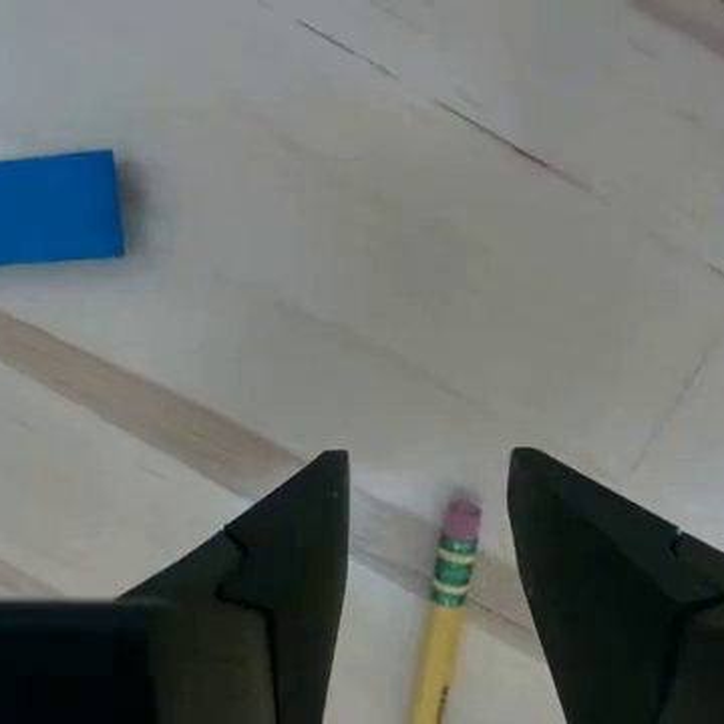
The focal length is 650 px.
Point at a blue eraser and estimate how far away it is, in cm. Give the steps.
Location: (13, 212)
Endpoints: (9, 162), (19, 264)
Apparent size = √((19 - 9)² + (264 - 162)²) = 102 px
Physical size ≈ 2.1 cm
Distance = focal length × physical size / apparent size = 650 × 2.1 / 102 = 13.4 cm
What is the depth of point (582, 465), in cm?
13.5
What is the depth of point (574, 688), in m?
0.081
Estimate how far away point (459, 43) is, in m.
0.124
